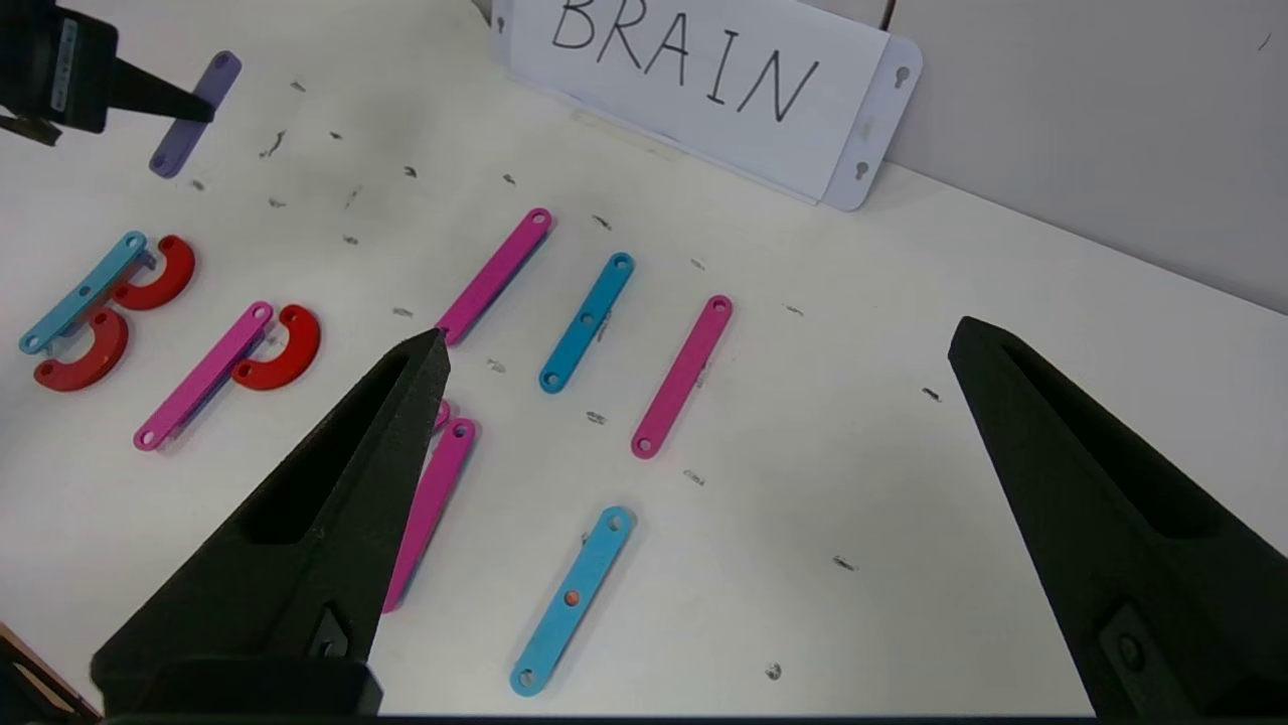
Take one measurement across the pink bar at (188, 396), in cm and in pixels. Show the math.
Actual size ≈ 13.1 cm
Edges: (140, 450), (270, 305)
Size in pixels = √((270 − 140)² + (450 − 305)²) = 195 px
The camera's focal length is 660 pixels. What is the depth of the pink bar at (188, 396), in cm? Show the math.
Depth = focal length × actual size ÷ size in pixels = 660 × 13.1 ÷ 195 = 44.3 cm
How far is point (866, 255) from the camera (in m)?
0.47
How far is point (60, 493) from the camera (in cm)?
45.2
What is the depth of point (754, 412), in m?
0.44
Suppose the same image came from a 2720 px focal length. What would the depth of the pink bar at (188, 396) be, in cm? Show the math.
Depth = focal length × actual size ÷ size in pixels = 2720 × 13.1 ÷ 195 = 182.7 cm
